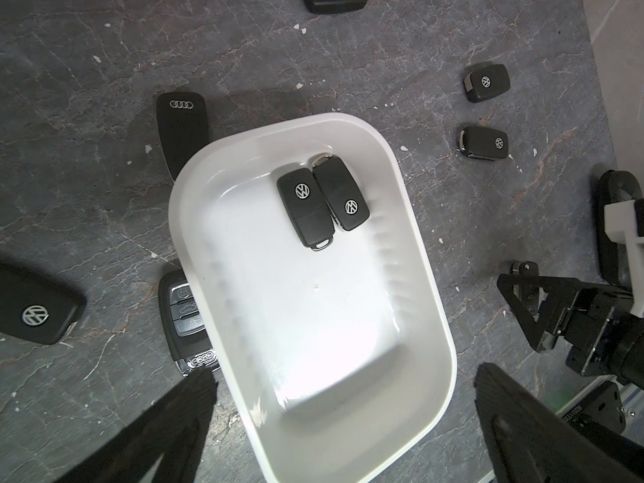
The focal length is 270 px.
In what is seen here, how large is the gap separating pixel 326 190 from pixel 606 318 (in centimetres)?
25.0

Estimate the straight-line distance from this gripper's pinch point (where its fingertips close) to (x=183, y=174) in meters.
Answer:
0.149

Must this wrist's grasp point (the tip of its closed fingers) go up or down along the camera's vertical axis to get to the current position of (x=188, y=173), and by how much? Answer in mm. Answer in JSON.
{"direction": "up", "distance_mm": 87}

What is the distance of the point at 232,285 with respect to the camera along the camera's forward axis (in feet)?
0.774

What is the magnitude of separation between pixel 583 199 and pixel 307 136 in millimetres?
435

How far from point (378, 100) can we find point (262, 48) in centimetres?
12.3

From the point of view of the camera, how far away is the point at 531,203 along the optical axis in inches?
13.47

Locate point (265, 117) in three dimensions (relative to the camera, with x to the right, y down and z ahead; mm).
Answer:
(-50, -107, 249)

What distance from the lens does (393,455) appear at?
19.8cm

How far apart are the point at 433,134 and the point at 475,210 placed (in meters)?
0.101

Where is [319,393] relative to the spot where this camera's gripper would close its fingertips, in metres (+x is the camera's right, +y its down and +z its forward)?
(-0.010, 0.084, 0.159)

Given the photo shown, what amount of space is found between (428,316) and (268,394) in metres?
0.152

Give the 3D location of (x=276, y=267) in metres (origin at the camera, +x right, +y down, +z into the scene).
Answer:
(-0.039, 0.021, 0.246)

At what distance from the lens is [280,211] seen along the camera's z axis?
24.7 centimetres

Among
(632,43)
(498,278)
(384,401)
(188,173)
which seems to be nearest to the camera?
(188,173)

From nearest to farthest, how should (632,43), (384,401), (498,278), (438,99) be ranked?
(384,401), (438,99), (498,278), (632,43)

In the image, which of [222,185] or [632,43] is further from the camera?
[632,43]

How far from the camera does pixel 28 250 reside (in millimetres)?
205

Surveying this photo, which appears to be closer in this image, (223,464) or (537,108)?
(223,464)

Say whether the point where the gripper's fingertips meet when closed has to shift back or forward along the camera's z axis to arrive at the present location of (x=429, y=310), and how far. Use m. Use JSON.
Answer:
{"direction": "forward", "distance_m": 0.132}

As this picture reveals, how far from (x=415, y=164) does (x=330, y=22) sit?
161mm

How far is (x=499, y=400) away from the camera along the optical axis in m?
0.079

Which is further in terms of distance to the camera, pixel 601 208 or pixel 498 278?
pixel 601 208

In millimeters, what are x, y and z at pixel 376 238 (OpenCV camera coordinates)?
(55, -4, 263)

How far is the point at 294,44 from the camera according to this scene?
0.840ft

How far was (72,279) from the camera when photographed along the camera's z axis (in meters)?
0.212

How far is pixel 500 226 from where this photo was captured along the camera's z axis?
326mm
